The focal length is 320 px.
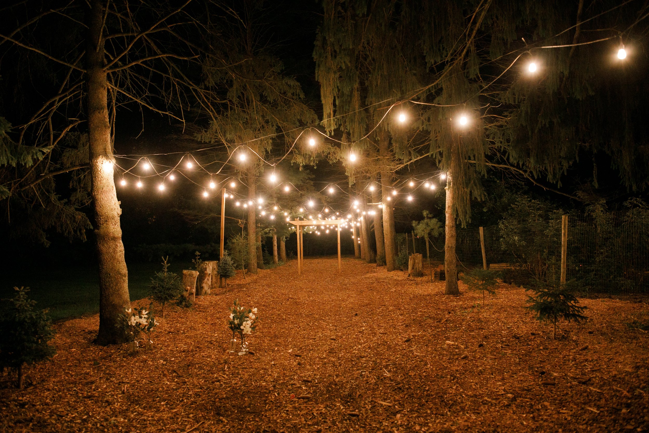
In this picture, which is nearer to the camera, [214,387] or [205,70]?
[214,387]

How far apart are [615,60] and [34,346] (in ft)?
21.0

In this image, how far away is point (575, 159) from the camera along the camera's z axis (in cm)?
387

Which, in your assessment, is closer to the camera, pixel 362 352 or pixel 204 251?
pixel 362 352

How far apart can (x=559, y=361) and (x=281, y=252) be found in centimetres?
1736

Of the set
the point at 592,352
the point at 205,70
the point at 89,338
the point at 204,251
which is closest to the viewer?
the point at 592,352

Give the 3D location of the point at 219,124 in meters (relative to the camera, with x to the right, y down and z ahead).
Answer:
(-2.45, -2.15, 7.44)

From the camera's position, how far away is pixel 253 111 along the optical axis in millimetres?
7207

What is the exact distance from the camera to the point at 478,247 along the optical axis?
12500 mm

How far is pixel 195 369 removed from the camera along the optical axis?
12.4 ft

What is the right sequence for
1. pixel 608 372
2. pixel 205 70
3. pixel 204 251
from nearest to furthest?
pixel 608 372 < pixel 205 70 < pixel 204 251

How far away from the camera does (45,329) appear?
11.1 ft

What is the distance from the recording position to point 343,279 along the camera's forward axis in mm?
11250

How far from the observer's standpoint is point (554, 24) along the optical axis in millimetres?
3229

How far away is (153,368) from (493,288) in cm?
606

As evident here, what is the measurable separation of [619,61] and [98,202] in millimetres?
6497

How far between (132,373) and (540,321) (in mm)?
5336

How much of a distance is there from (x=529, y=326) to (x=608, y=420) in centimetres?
245

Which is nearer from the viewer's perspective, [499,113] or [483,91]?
[483,91]

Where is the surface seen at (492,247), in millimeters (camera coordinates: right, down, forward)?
(5993, 1111, 11359)

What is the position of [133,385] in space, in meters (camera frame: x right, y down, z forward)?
(-2.03, 1.79, 3.38)

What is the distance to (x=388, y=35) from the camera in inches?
162

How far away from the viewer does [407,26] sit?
4016 mm
